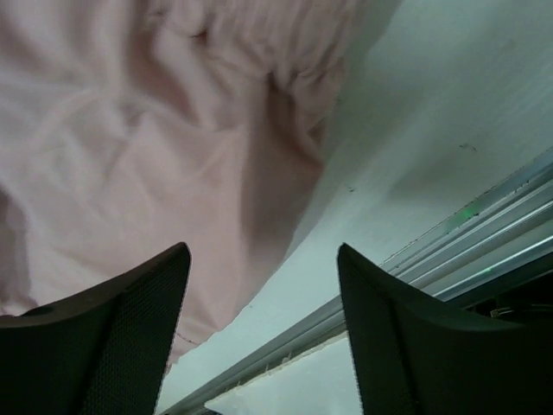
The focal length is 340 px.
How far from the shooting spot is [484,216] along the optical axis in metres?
0.166

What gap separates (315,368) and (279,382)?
0.076 metres

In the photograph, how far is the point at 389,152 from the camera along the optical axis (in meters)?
0.152

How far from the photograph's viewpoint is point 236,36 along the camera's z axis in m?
0.096

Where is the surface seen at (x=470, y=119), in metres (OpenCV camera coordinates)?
(0.077, -0.037, 0.133)

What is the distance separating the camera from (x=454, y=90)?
127mm

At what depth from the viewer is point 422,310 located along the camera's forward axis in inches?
3.09

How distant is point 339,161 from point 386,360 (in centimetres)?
9.7

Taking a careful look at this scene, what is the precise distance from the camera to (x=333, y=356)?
30.5 cm

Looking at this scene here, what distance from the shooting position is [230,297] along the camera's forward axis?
0.884 ft

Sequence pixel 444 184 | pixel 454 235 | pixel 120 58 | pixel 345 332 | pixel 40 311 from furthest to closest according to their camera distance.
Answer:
pixel 345 332 → pixel 454 235 → pixel 444 184 → pixel 120 58 → pixel 40 311

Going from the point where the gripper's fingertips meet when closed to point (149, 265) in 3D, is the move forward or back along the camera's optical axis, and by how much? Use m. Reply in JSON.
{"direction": "back", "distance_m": 0.035}

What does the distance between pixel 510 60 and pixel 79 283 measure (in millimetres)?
349

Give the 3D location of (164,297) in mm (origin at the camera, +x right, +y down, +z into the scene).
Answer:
(-40, 30, 120)

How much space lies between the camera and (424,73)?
125 millimetres

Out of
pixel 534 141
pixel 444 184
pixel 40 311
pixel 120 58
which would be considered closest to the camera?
pixel 40 311

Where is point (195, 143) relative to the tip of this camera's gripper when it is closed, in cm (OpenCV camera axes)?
(-3.2, -4.9, 1.0)

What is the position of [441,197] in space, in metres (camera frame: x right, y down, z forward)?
(0.080, -0.007, 0.163)

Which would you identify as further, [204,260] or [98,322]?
[204,260]

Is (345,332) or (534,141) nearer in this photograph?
(534,141)

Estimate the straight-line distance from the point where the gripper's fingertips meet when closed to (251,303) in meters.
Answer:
0.144

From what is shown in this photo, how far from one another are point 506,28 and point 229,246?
177mm

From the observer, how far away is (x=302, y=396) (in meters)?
0.403

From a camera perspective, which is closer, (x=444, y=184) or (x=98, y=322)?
(x=98, y=322)

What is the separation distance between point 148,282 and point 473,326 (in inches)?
3.43

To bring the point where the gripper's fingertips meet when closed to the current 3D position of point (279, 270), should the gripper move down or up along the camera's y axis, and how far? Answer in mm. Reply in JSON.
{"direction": "down", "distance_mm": 24}

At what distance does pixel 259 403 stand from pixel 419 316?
1.524ft
